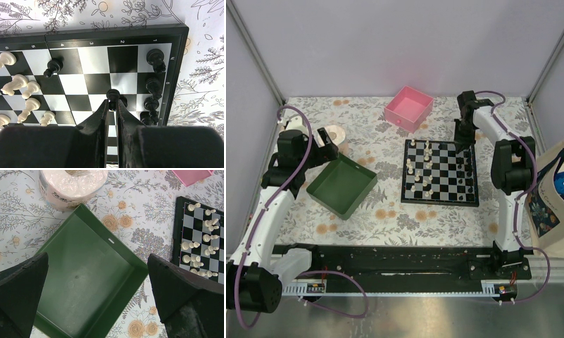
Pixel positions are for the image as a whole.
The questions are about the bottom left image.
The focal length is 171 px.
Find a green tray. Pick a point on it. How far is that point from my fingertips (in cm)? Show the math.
Where the fingertips would meet: at (96, 256), depth ≈ 14.9 cm
Green tray: at (85, 259), depth ≈ 34.8 cm
Ahead = object depth - fingertip depth = 34.8 - 14.9 = 19.9 cm
Right of the fingertips ≈ -2.6 cm
Down from the fingertips ≈ 3.1 cm
Distance = √(ahead² + right² + down²) = √(19.9² + (-2.6)² + 3.1²) = 20.3 cm
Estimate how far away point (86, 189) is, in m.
0.254
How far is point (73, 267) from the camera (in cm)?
33.9
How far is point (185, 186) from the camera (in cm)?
46.4
